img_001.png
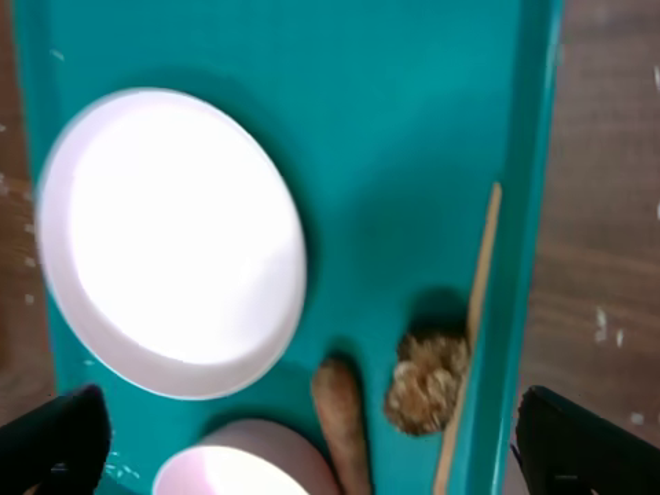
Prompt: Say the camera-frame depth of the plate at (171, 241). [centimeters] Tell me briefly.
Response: Estimated at 27.9cm.

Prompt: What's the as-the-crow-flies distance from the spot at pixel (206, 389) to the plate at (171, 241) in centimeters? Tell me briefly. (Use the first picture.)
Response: Around 9.6cm.

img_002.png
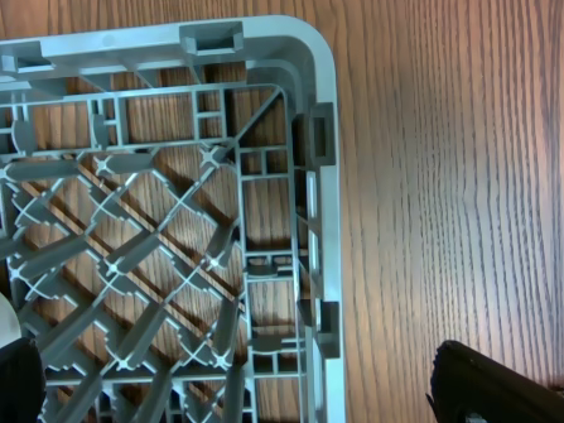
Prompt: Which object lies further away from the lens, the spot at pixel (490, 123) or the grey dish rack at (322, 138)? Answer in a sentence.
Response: I think the spot at pixel (490, 123).

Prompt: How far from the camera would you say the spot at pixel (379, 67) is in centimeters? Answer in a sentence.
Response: The camera is 29.4cm from the spot at pixel (379, 67).

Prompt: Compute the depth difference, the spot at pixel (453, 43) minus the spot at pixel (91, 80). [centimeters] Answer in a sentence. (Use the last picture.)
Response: I'd say 4.1cm.

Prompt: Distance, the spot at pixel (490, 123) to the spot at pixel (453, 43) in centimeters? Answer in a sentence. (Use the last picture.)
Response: They're about 6.1cm apart.

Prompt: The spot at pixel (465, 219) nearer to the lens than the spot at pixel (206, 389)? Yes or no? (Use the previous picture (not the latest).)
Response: yes

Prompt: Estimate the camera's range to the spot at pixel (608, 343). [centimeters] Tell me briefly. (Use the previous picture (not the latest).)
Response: Around 22.4cm.

